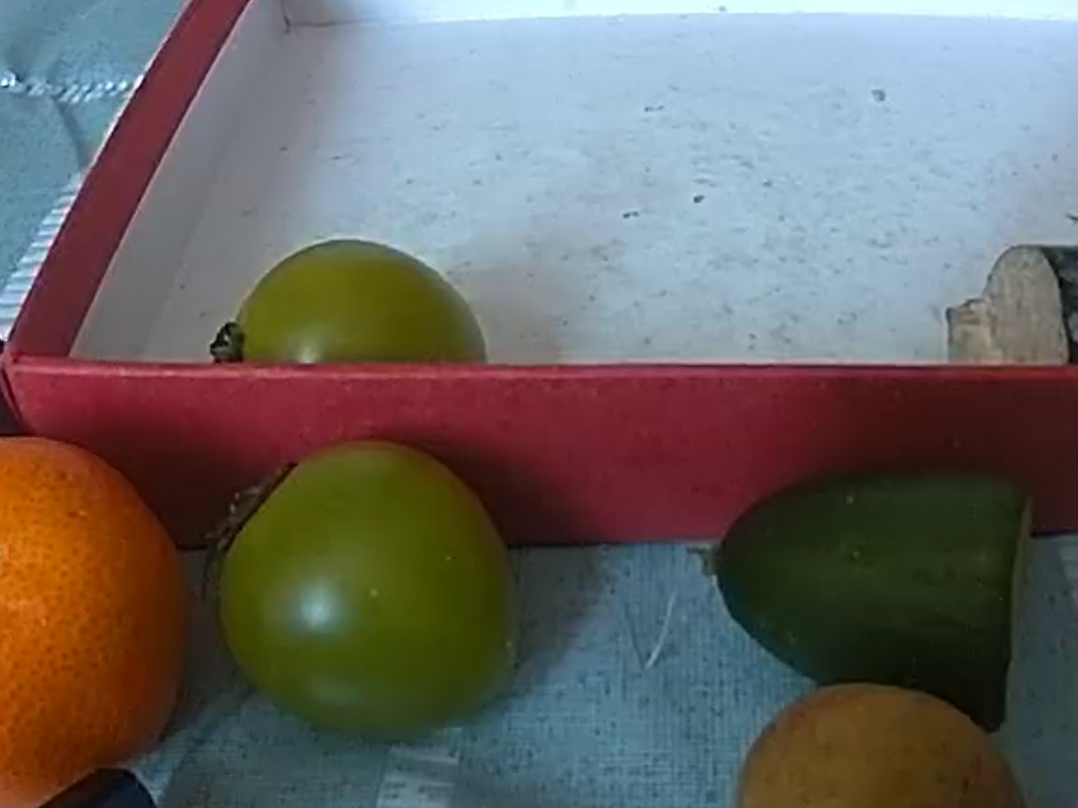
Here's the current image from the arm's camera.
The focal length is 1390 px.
Tell me if the green tomato at x=362, y=598 would slide into a 1.7 centimeters opening without touching the sides.
A: No
B: Yes
A: No
Find the depth of the green tomato at x=362, y=598.
A: 8.6 centimeters
B: 14.4 centimeters
B: 14.4 centimeters
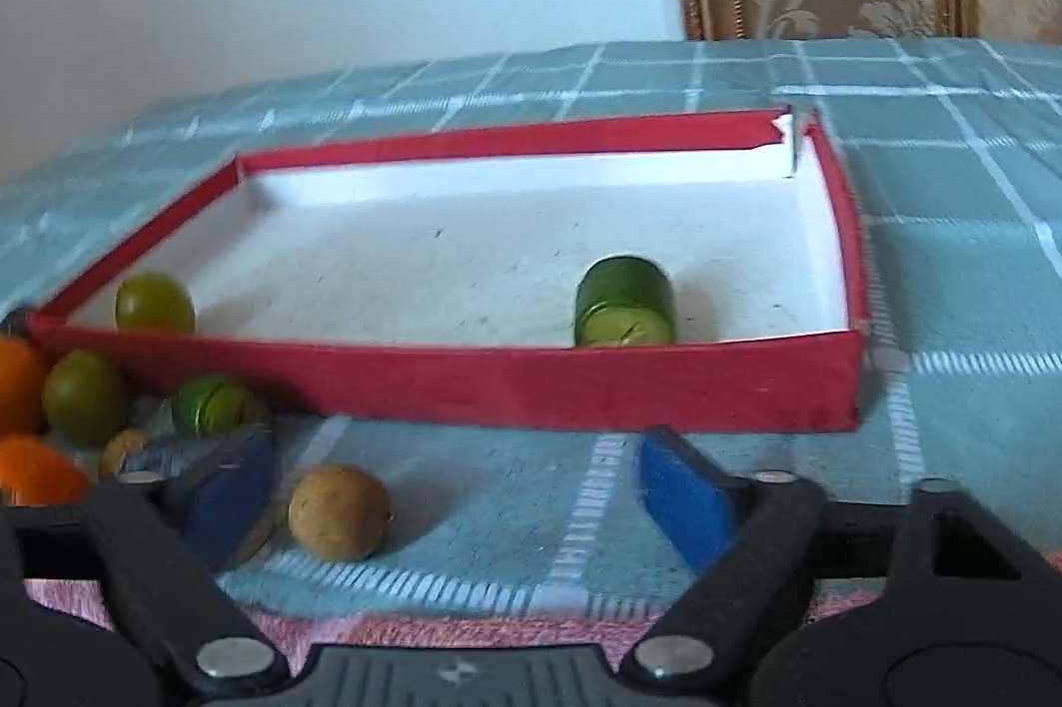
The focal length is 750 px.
Tell me if the small round brownish fruit at x=339, y=515 would slide into a 4 centimeters opening without touching the sides.
A: Yes
B: No
A: Yes
Find the depth of the green fruit at x=83, y=397.
A: 23.2 centimeters
B: 43.1 centimeters
C: 12.5 centimeters
A: 23.2 centimeters
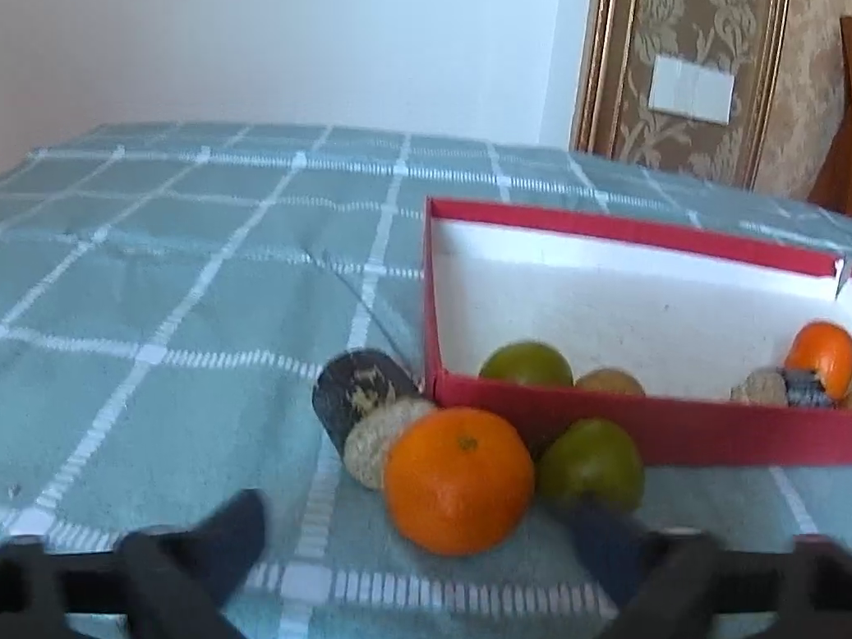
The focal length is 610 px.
Tell me if the orange at x=458, y=474 would slide into a 2 centimeters opening without touching the sides.
A: Yes
B: No
B: No
Find the depth of the red box.
A: 31.8 centimeters
B: 57.4 centimeters
C: 103.4 centimeters
A: 31.8 centimeters
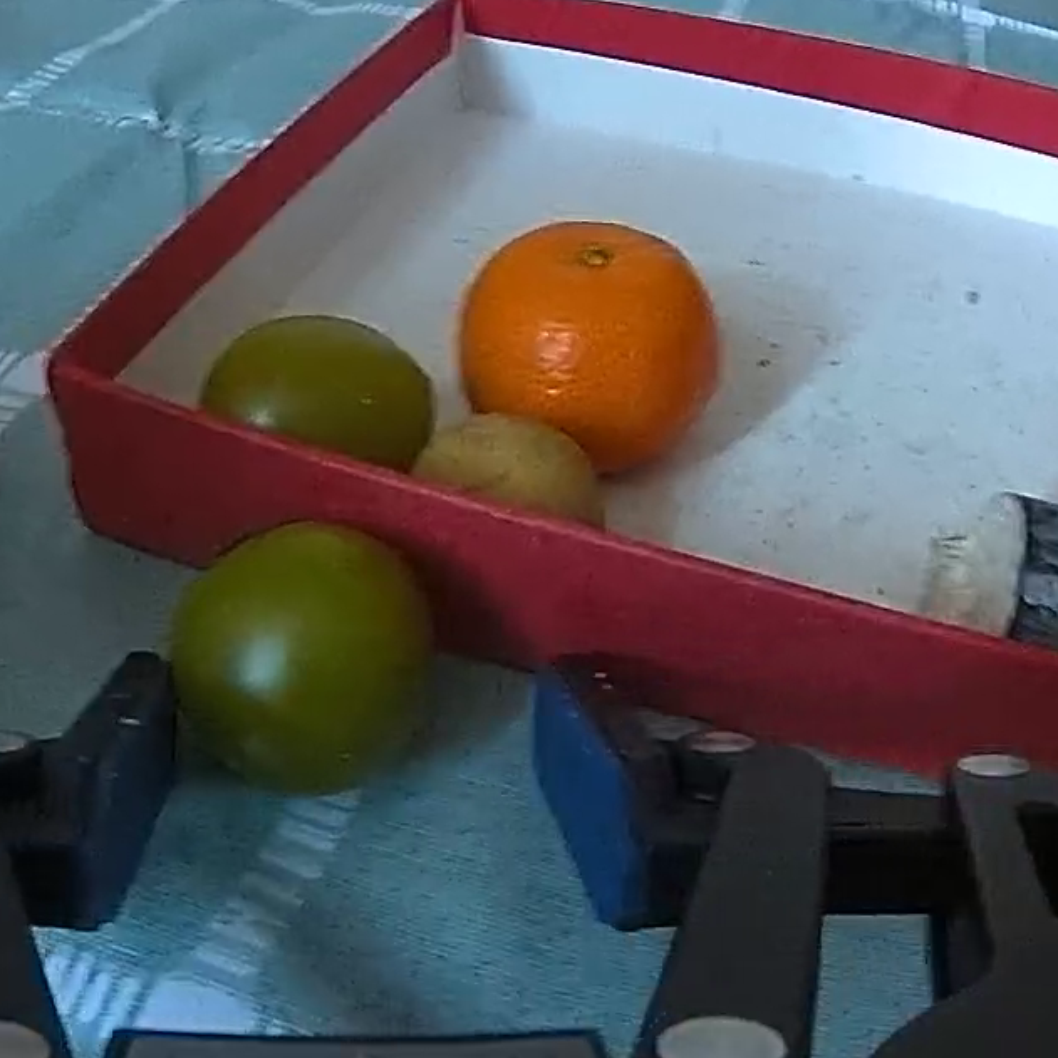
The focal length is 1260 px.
Tell me if the green fruit at x=305, y=632 would slide into a 2 centimeters opening without touching the sides.
A: No
B: Yes
A: No
Find the depth of the green fruit at x=305, y=632.
A: 29.1 centimeters
B: 13.8 centimeters
B: 13.8 centimeters
